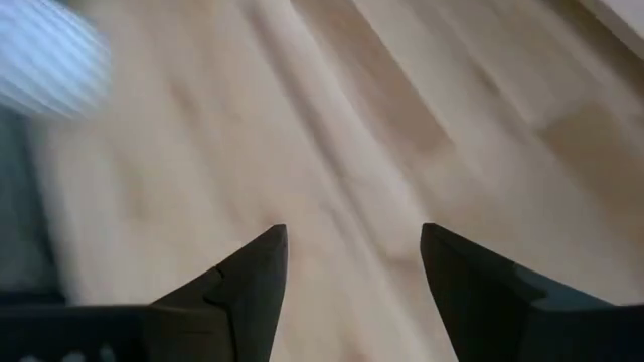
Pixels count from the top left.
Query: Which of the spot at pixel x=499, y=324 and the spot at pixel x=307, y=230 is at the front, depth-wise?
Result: The spot at pixel x=499, y=324.
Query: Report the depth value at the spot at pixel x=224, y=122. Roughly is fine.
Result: Approx. 30 centimeters.
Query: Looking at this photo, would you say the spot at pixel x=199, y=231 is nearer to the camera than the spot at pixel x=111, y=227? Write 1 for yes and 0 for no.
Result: 1
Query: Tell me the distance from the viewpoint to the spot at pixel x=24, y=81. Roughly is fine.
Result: Approx. 32 centimeters.
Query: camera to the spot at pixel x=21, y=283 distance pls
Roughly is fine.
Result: Approx. 35 centimeters.
